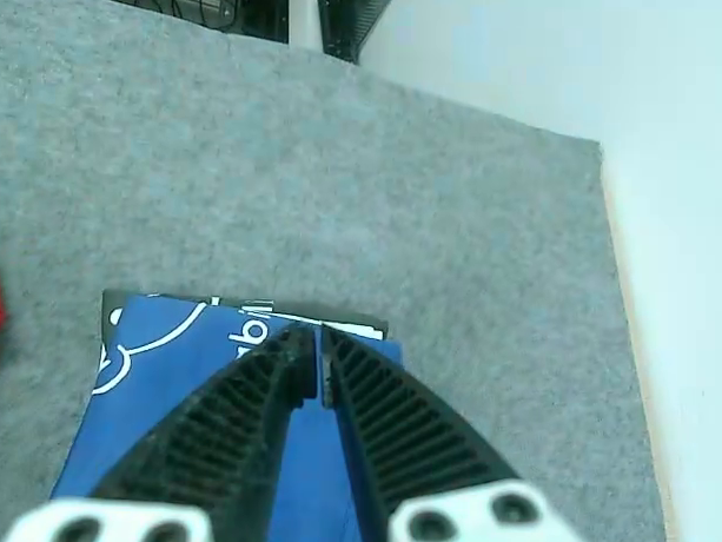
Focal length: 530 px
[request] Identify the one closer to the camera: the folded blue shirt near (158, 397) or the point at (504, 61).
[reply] The folded blue shirt near (158, 397)
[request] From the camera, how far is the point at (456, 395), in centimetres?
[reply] 39.2 cm
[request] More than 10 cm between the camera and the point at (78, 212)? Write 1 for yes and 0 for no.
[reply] 1
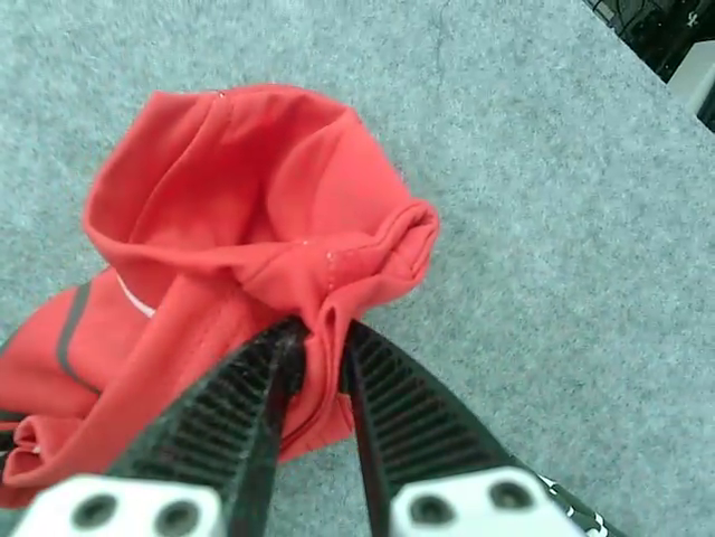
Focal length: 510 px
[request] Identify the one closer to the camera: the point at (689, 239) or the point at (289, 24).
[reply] The point at (289, 24)
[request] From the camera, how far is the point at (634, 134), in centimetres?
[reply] 28.0 cm
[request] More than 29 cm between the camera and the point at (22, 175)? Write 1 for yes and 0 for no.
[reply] 0
